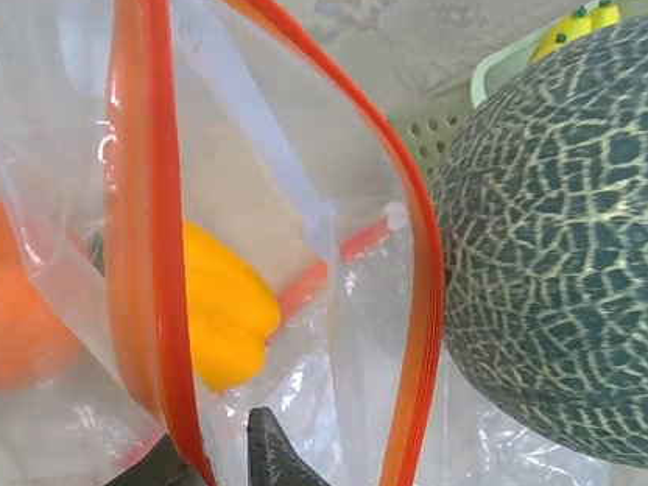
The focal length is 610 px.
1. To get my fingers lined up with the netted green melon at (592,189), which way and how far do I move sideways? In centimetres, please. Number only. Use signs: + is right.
9.2
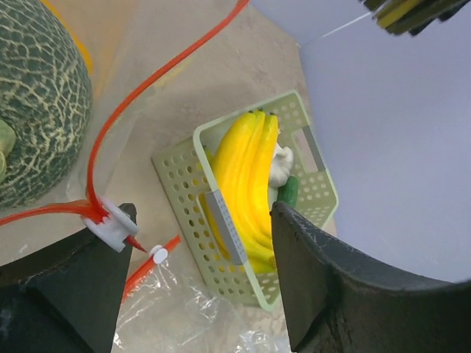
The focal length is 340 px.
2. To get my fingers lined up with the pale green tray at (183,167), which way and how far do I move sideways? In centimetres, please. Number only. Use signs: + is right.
-3.0
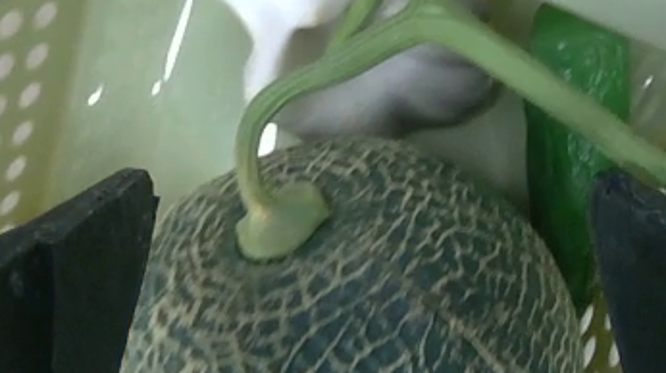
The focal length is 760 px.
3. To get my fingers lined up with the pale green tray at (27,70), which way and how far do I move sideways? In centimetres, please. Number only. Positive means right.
-11.1
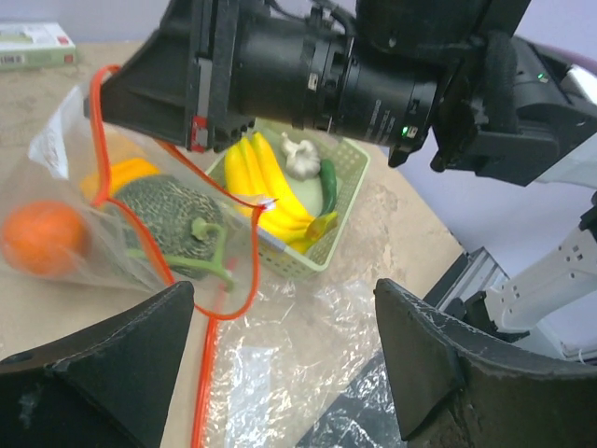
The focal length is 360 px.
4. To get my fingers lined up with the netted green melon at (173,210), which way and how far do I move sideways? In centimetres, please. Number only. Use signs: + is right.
-10.9
